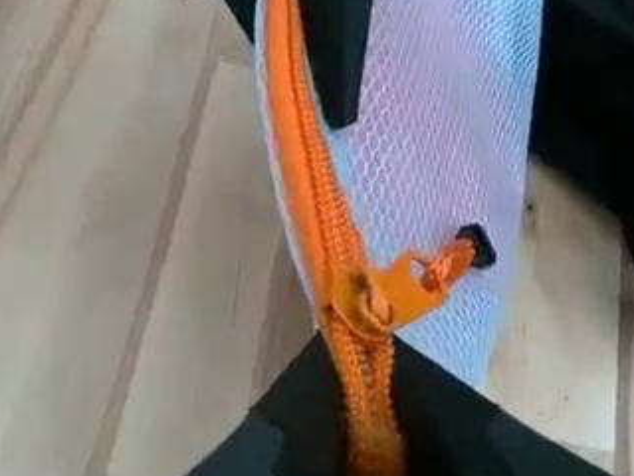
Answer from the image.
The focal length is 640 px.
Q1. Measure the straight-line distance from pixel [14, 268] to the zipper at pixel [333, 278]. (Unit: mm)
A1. A string stretched from pixel [14, 268] to the zipper at pixel [333, 278] would measure 226 mm.

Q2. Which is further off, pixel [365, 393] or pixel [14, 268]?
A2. As for pixel [365, 393] and pixel [14, 268], the farther away is pixel [14, 268].

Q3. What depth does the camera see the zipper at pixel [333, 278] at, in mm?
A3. The depth of the zipper at pixel [333, 278] is 93 mm.

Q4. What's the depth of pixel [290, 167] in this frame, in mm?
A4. Pixel [290, 167] appears at a camera distance of 101 mm.

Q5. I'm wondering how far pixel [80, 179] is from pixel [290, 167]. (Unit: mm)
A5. From pixel [290, 167] to pixel [80, 179] it is 219 mm.

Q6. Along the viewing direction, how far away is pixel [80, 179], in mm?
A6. Seen from the camera, pixel [80, 179] lies at a depth of 292 mm.

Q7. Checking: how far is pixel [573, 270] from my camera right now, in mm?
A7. The z-distance from the camera to pixel [573, 270] is 329 mm.

